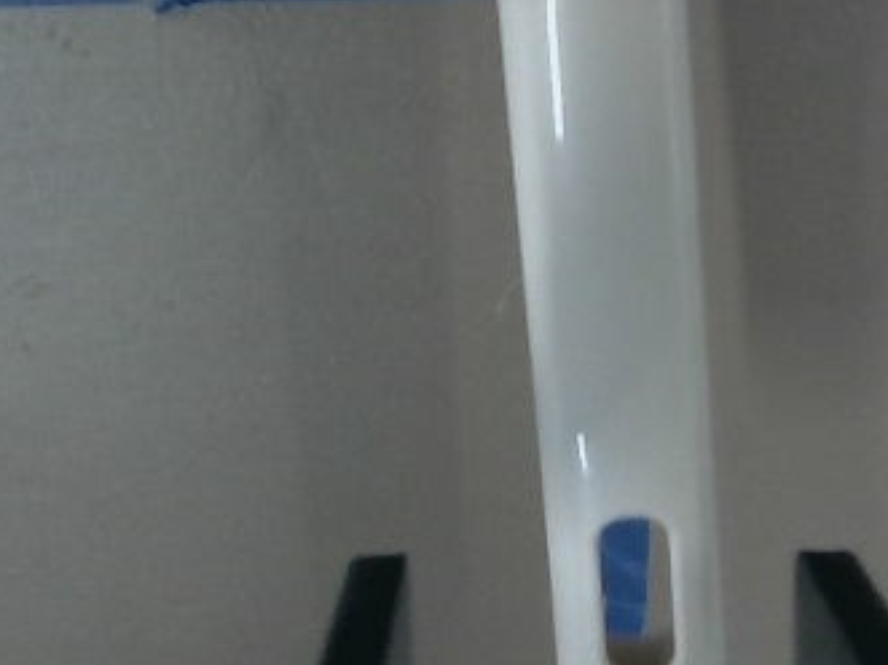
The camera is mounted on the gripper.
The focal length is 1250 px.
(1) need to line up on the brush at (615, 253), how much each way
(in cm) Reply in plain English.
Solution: Centering the claw on the brush at (615, 253) means moving it 0.1 cm to the right and 4.9 cm up.
